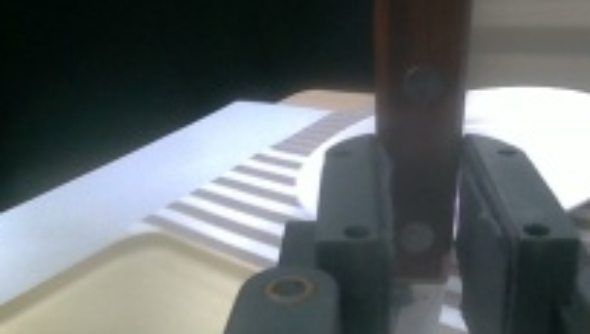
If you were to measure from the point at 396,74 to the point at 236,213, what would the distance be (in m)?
0.394

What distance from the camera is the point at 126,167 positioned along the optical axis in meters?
0.636

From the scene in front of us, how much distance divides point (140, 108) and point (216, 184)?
1.009m

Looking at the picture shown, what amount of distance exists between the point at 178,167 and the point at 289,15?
109.7 cm

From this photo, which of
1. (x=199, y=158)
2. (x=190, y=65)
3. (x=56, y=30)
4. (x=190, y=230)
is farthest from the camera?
(x=190, y=65)

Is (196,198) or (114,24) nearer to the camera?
(196,198)

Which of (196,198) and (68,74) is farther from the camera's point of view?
(68,74)

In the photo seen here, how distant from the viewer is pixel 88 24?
4.593ft

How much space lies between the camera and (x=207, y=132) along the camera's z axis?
2.204 ft

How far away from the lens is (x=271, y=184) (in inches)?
19.74

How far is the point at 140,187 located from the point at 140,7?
100.7cm

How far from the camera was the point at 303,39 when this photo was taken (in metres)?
1.624

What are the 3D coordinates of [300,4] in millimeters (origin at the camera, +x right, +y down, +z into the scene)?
(18, -417, 1613)

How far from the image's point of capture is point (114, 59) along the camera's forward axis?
144.2 centimetres

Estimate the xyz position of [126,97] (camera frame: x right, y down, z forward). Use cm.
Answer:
(-37.4, -15.8, 146.6)

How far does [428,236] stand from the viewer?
3.56 inches

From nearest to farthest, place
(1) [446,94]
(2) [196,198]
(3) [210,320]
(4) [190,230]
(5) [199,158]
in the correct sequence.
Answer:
1. (1) [446,94]
2. (3) [210,320]
3. (4) [190,230]
4. (2) [196,198]
5. (5) [199,158]

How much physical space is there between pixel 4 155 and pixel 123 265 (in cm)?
99.3

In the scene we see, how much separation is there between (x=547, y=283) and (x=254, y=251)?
0.351 meters

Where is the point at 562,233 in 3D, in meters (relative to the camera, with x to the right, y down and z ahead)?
(0.029, 0.007, 0.066)

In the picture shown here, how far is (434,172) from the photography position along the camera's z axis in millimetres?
86

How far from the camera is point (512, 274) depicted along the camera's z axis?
0.068 meters
